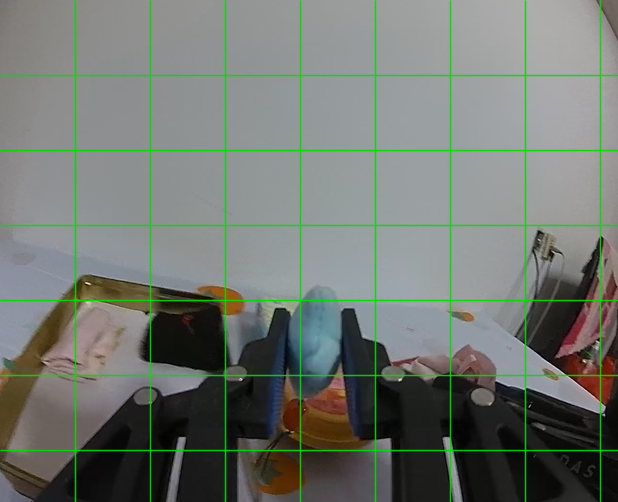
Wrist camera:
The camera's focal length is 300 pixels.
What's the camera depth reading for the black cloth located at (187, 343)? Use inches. 11.6 inches
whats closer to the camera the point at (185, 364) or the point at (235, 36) the point at (185, 364)
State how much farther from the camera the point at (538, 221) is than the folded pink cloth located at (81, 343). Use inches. 19.8 inches
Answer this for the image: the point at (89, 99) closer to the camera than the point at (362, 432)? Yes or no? no
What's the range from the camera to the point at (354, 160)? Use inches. 20.0 inches
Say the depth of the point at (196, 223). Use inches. 18.6 inches
